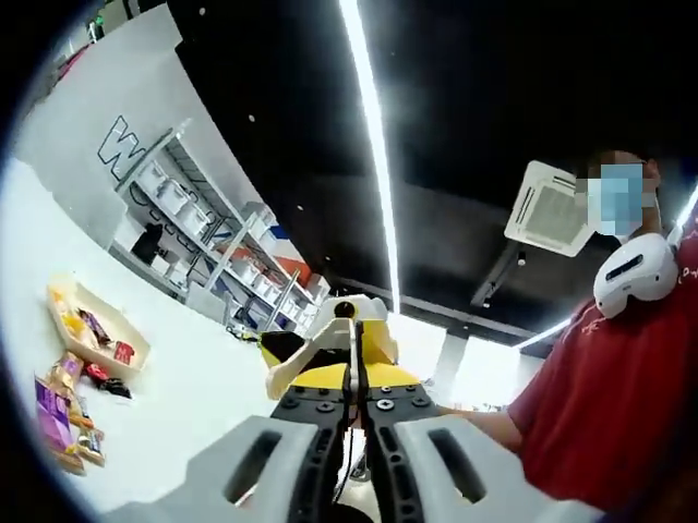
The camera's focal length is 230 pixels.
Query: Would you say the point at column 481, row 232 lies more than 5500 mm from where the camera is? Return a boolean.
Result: False
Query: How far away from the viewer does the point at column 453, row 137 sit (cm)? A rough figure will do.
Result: 162
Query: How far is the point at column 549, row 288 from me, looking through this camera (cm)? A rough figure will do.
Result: 255
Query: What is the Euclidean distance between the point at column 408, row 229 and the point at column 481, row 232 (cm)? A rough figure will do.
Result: 96
